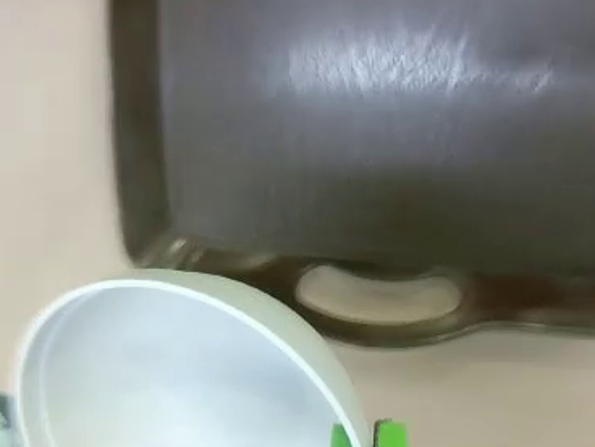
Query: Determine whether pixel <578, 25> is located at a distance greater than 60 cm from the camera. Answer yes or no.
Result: No.
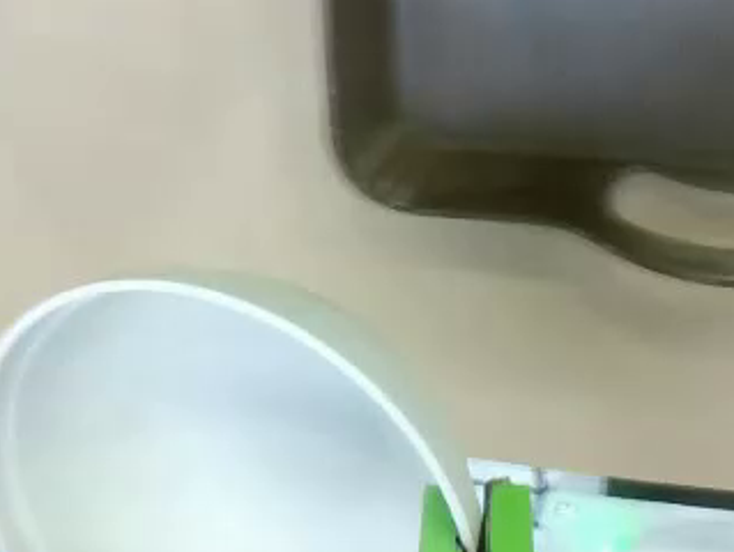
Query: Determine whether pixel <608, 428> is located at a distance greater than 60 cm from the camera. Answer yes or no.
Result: No.
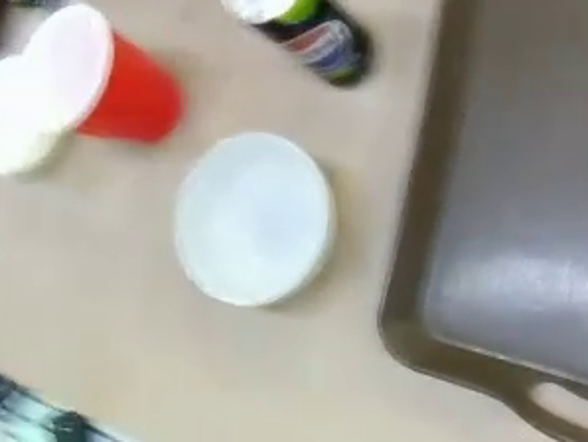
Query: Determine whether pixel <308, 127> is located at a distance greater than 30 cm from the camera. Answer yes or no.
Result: Yes.
